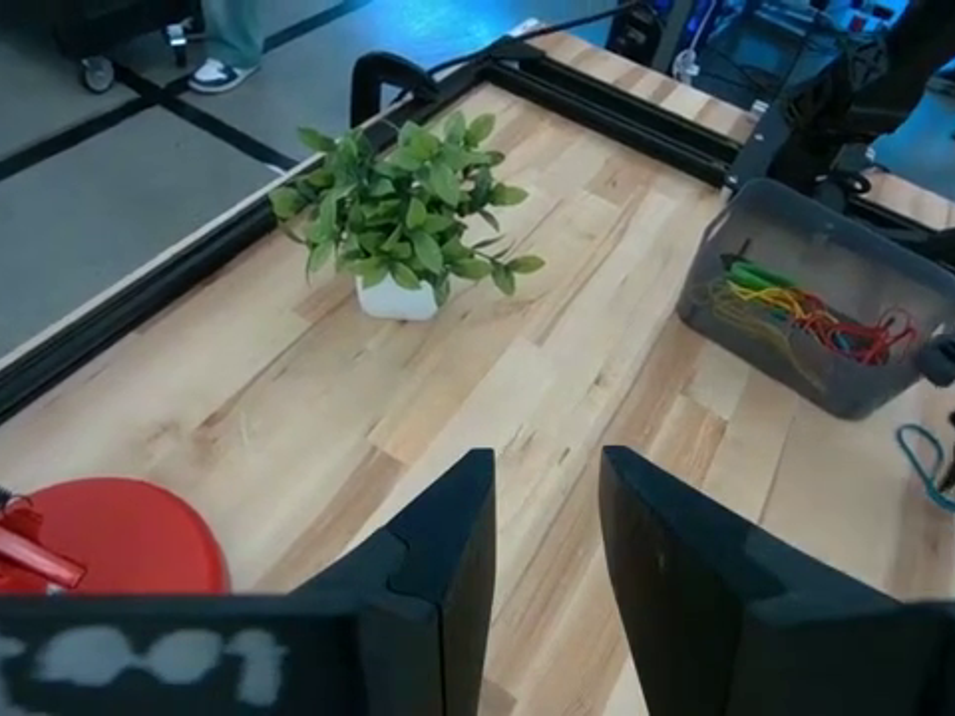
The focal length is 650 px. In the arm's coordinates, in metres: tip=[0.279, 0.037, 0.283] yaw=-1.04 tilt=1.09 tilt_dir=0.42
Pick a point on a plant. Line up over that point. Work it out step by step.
Plant: at (396, 199)
Spot straight below the gripper: below the picture
Gap right in the picture ≈ -0.044 m
Gap up in the picture ≈ 0.282 m
Picture right, in the arm's axes = (cos(yaw), sin(yaw)) = (cos(-1.04), sin(-1.04)) = (0.506, -0.862)
Picture up, in the arm's axes = (-sin(yaw), cos(yaw)) = (0.862, 0.506)
Move = gap right * picture right + gap up * picture up = -0.044 * (0.506, -0.862) + 0.282 * (0.862, 0.506) = (0.221, 0.181) m
Goal = tip + move = (0.279, 0.037) + (0.221, 0.181) = (0.500, 0.218) m
Length of the move = sqrt(0.221^2 + 0.181^2) = 0.286 m
Already lined up (within 0.02 m)? 0.286 >= 0.02, so no
